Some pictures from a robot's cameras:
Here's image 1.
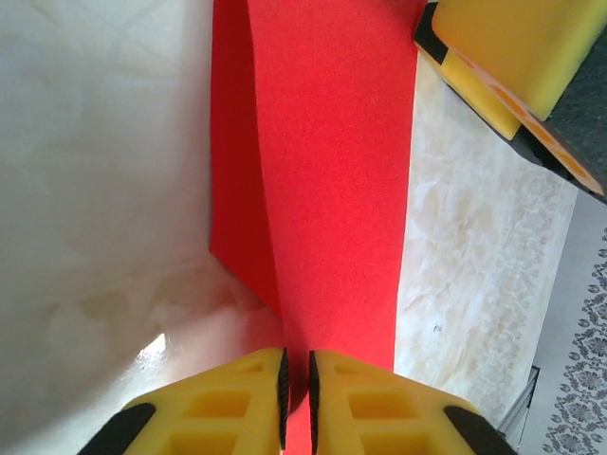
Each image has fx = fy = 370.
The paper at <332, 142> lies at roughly 12.6 cm from the camera.
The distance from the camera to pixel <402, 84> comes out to 14.8 cm.
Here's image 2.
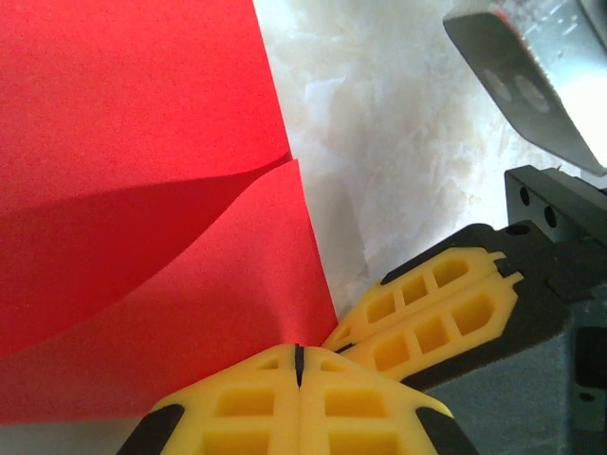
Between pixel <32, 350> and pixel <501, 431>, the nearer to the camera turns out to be pixel <32, 350>.
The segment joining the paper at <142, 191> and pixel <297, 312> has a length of 5.6 cm.
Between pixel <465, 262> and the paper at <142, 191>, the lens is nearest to the paper at <142, 191>.
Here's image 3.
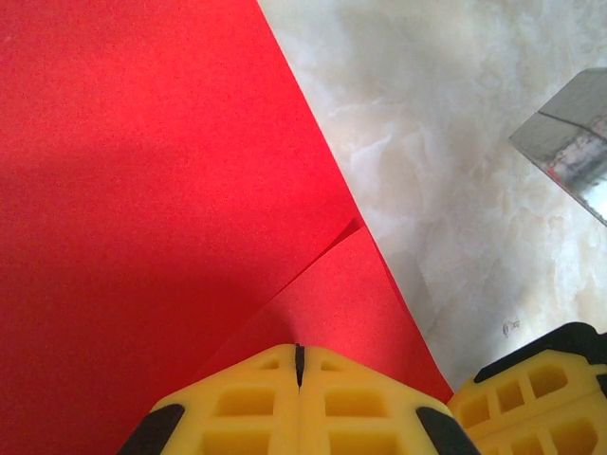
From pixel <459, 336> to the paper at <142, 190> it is 12.3 cm.
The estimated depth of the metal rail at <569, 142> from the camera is 6.6 cm.
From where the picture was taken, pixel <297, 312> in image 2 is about 11.0 cm away.
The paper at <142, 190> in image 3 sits 7.9 cm from the camera.
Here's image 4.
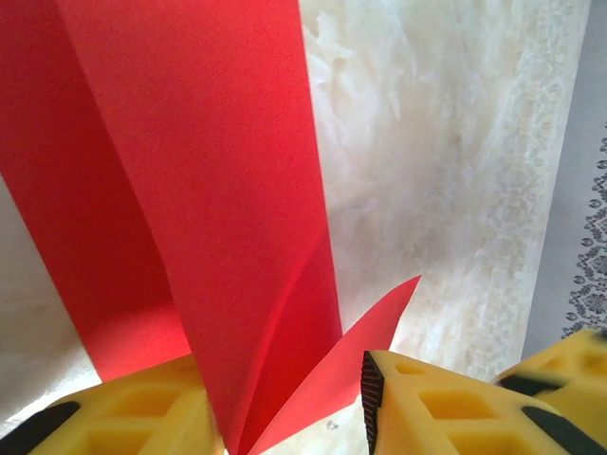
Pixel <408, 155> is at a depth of 20.3 cm.
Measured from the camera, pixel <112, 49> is 8.8 cm away.
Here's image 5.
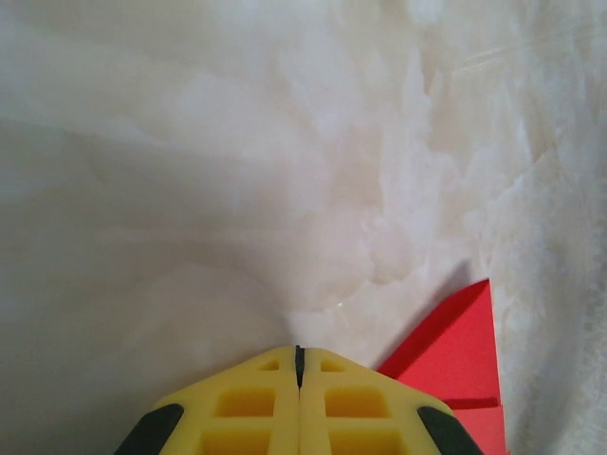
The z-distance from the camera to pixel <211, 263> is 8.1 cm.
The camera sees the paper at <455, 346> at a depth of 13.4 cm.
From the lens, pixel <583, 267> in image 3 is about 21.2 cm away.
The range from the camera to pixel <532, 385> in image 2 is 7.9 cm.
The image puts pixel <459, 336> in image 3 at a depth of 14.1 cm.
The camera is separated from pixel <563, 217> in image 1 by 49.6 cm.
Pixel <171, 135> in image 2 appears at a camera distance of 8.2 cm.
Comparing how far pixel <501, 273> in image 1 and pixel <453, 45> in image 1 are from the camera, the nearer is pixel <453, 45> in image 1.
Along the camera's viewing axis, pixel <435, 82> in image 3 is 14.0 cm out.
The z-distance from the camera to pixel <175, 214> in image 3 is 8.3 cm.
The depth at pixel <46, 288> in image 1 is 7.5 cm.
